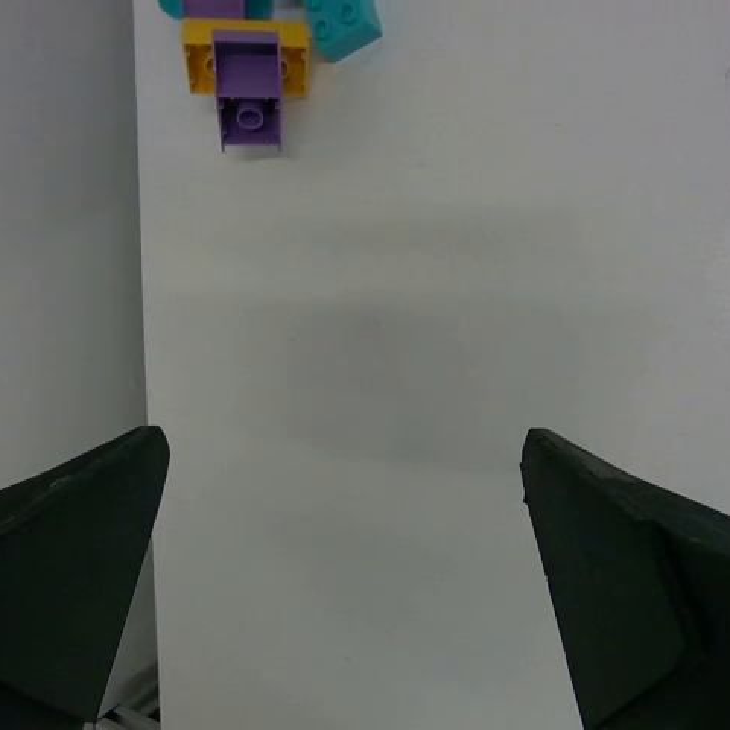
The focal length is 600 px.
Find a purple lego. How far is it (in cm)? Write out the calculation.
Pixel: (247, 57)
Endpoints: (216, 90), (281, 87)
Size in the image = √((281 - 216)² + (90 - 87)²) = 65 px
Physical size ≈ 3.1 cm
Depth = focal length × physical size / size in the image = 600 × 3.1 / 65 = 28.6 cm
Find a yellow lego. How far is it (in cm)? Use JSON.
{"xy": [196, 29], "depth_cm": 30.0}
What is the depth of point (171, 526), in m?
0.439
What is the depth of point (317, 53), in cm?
33.5
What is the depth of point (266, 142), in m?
0.309
